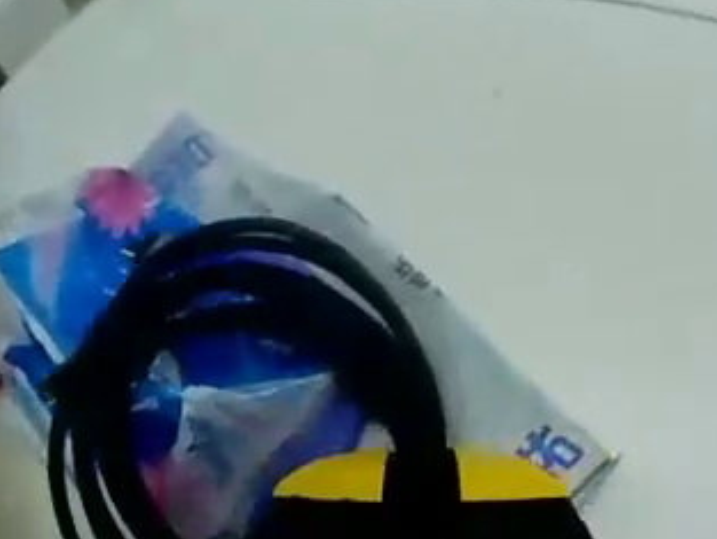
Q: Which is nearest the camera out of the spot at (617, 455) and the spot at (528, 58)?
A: The spot at (617, 455)
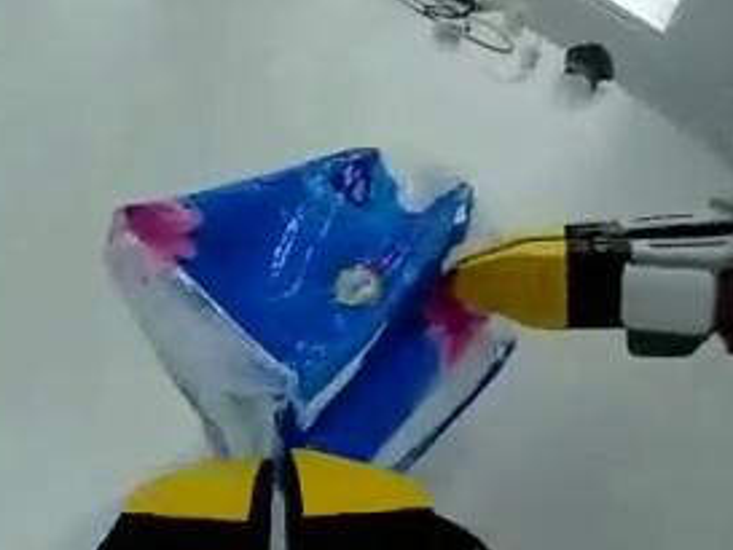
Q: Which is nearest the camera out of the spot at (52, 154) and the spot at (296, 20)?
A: The spot at (52, 154)
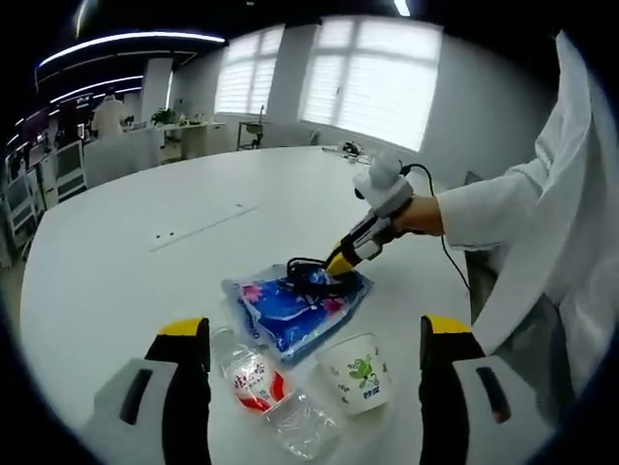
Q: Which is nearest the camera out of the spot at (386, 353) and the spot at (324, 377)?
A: The spot at (324, 377)
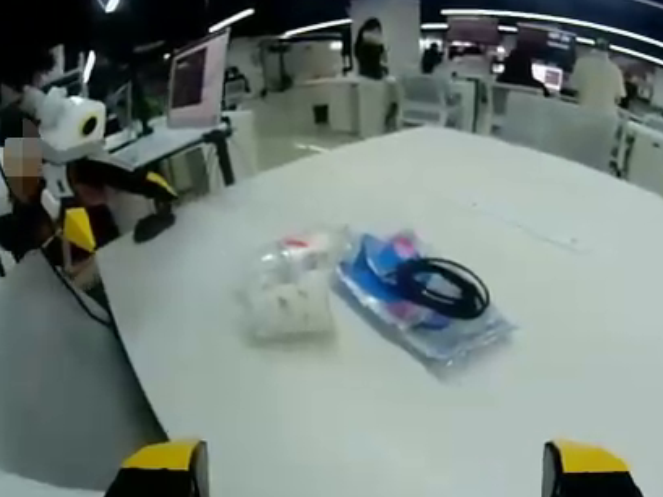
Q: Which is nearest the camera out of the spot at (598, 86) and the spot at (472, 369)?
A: The spot at (472, 369)
